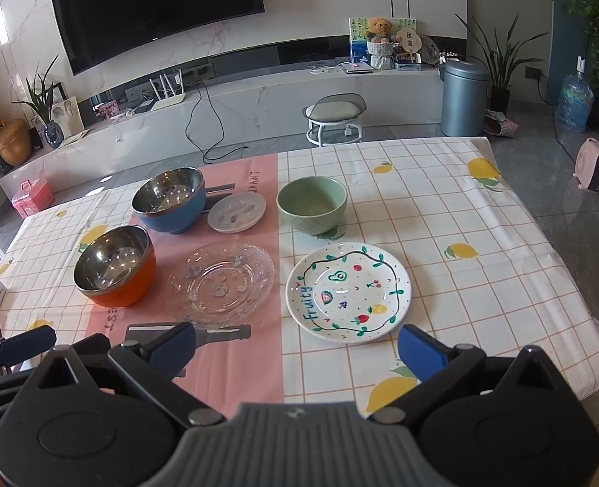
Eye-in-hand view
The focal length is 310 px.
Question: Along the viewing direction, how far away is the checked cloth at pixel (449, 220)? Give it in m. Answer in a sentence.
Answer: The checked cloth at pixel (449, 220) sits 0.432 m from the camera.

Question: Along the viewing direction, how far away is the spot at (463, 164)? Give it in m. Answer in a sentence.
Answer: The spot at (463, 164) sits 0.533 m from the camera.

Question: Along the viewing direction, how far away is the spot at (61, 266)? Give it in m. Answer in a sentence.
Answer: The spot at (61, 266) sits 0.477 m from the camera.

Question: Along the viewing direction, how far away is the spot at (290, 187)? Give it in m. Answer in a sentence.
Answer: The spot at (290, 187) sits 0.451 m from the camera.

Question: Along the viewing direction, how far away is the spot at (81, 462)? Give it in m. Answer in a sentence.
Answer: The spot at (81, 462) sits 0.034 m from the camera.

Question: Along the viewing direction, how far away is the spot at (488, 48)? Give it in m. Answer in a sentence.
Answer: The spot at (488, 48) sits 1.330 m from the camera.

